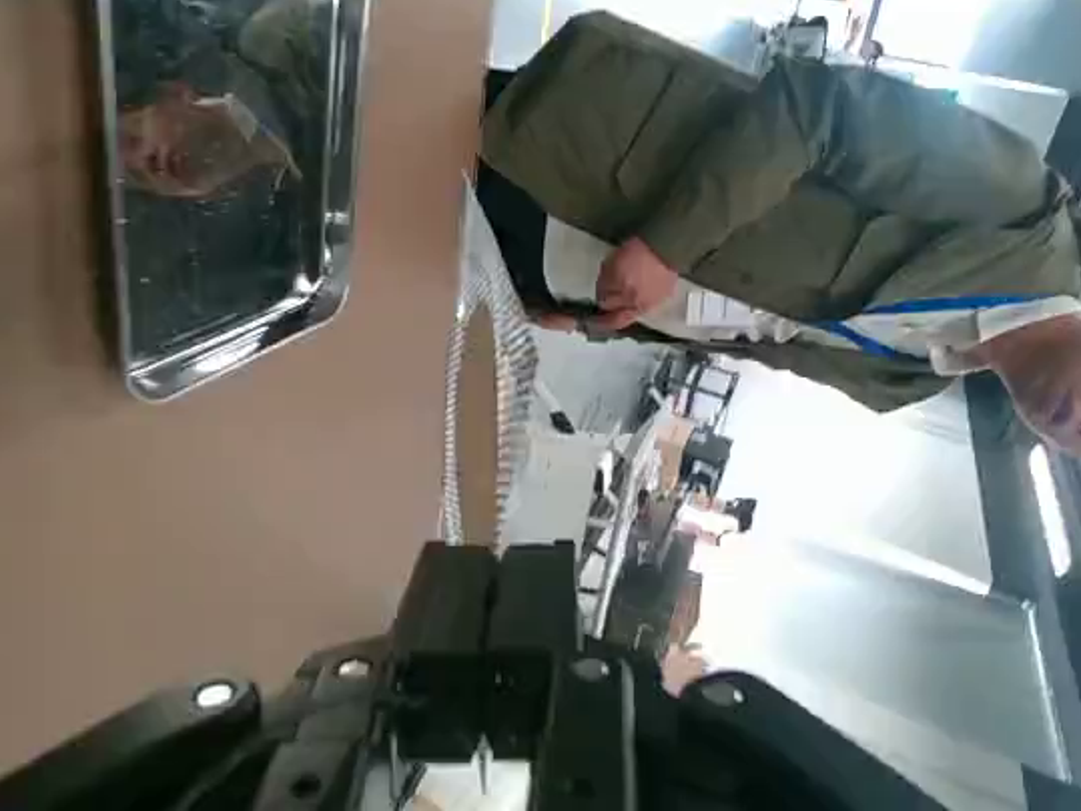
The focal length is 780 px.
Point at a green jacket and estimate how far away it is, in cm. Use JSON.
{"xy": [811, 189], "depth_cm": 86.2}
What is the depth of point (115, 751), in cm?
8.2
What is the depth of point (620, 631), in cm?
278.7
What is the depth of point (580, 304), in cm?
109.3
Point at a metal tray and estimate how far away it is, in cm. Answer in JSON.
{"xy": [231, 13], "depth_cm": 43.6}
